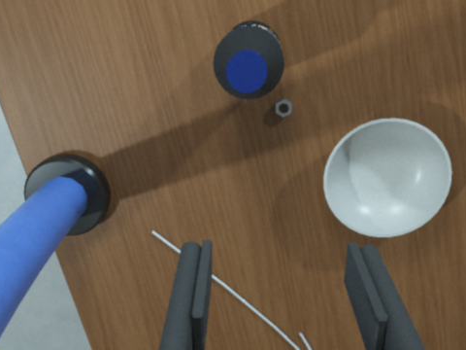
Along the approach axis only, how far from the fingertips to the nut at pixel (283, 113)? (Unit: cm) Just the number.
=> 40.9
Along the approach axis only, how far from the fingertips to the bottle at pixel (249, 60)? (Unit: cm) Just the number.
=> 27.0
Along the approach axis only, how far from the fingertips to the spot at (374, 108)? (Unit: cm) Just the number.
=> 41.3
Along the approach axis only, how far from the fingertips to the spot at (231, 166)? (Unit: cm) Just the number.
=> 41.6
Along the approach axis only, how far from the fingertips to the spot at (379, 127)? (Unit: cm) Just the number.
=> 39.8
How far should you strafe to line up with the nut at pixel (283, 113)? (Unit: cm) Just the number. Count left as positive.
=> -3.3
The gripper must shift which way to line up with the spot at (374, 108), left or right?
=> right
